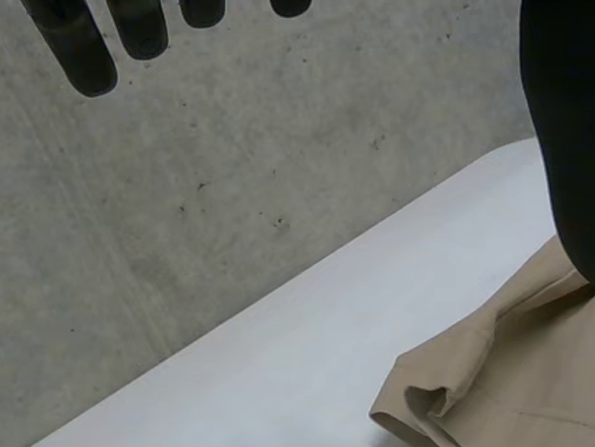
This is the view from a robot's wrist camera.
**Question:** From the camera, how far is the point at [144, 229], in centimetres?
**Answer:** That's 65.7cm.

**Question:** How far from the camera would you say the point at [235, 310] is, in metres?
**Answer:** About 0.704m.

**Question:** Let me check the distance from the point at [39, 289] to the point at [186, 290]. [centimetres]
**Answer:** I'd say 16.7cm.

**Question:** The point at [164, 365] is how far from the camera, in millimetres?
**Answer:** Roughly 639mm.

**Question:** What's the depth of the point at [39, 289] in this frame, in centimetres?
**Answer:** Maybe 60.0cm.

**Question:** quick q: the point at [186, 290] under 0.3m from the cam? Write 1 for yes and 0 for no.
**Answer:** 0

